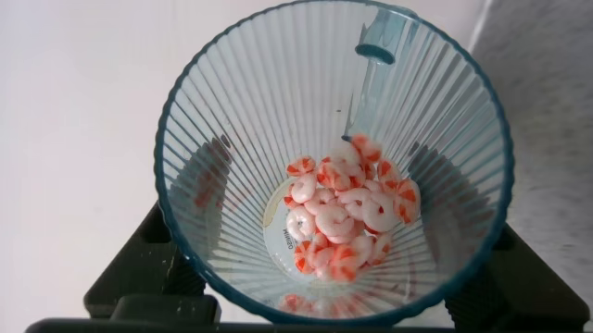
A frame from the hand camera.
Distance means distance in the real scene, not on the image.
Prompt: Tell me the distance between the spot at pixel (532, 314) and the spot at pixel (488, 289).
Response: Straight line: 0.009 metres.

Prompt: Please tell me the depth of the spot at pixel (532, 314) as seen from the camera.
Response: About 0.063 metres from the camera.

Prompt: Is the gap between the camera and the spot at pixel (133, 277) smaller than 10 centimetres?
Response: Yes

